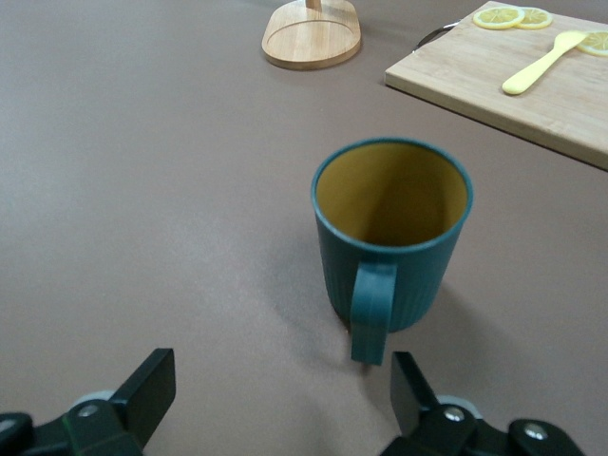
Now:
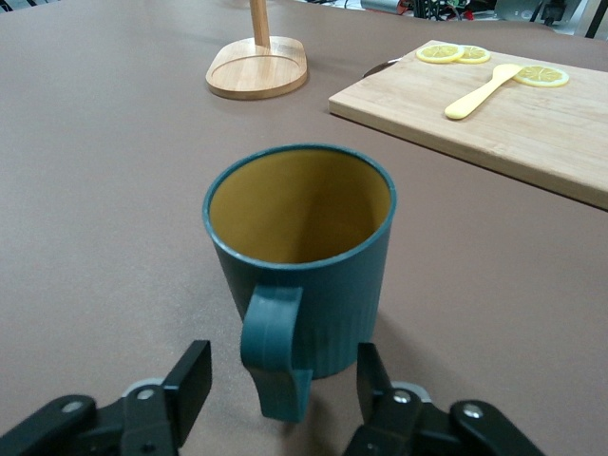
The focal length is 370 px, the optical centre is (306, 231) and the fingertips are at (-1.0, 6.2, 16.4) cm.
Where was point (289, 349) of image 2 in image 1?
[390, 312]
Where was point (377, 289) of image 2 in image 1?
[445, 265]
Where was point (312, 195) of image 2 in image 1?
[387, 181]
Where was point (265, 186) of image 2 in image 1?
[351, 173]
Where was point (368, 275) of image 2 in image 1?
[442, 256]
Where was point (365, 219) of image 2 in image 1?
[436, 206]
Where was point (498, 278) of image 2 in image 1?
[549, 255]
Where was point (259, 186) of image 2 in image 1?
[345, 173]
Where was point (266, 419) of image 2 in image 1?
[351, 361]
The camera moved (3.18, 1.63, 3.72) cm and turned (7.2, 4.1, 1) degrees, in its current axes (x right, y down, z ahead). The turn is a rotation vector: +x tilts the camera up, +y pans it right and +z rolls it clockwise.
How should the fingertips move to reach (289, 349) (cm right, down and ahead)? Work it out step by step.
Same point in image 1: (390, 312)
Lens distortion: small
Without the rotation = (390, 312) rotated by (-7.2, -4.1, -1) degrees = (367, 360)
Disparity in x = 367 − 289 = 78 px
Pixels from centre = 367 − 306 = 61 px
Depth = (focal length × move right − pixels from centre × move ahead) ÷ disparity = (370 × 3.18 − 61 × 3.72) ÷ 78 = (1176.6 − 226.92) ÷ 78 = 949.68 ÷ 78 = 12.2 cm
Right of the camera = (x − centre x) × depth ÷ focal length = (289 − 306) × 12.2 ÷ 370 = -0.6 cm
Down from the camera = (y − centre y) × depth ÷ focal length = (349 − 231) × 12.2 ÷ 370 = 3.9 cm
From the fingertips = (right, down, depth) − fingertips = (-0.6, 3.9, 12.2) − (-1.0, 6.2, 16.4) = (0.4, -2.3, -4.2) cm
If I closed now, would that point be between the fingertips? no
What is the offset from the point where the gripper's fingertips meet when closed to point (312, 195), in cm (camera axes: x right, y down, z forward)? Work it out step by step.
Same point in image 1: (387, 181)
Lens distortion: small
Without the rotation = (387, 181) rotated by (-7.2, -4.1, -1) degrees = (359, 227)
Disparity in x = 359 − 312 = 47 px
Pixels from centre = 359 − 306 = 53 px
Depth = (focal length × move right − pixels from centre × move ahead) ÷ disparity = (370 × 3.18 − 53 × 3.72) ÷ 47 = (1176.6 − 197.16) ÷ 47 = 979.44 ÷ 47 = 20.8 cm
Right of the camera = (x − centre x) × depth ÷ focal length = (312 − 306) × 20.8 ÷ 370 = 0.3 cm
Down from the camera = (y − centre y) × depth ÷ focal length = (195 − 231) × 20.8 ÷ 370 = -2.0 cm
From the fingertips = (right, down, depth) − fingertips = (0.3, -2.0, 20.8) − (-1.0, 6.2, 16.4) = (1.3, -8.2, 4.4) cm
If I closed now, would that point be between the fingertips? no
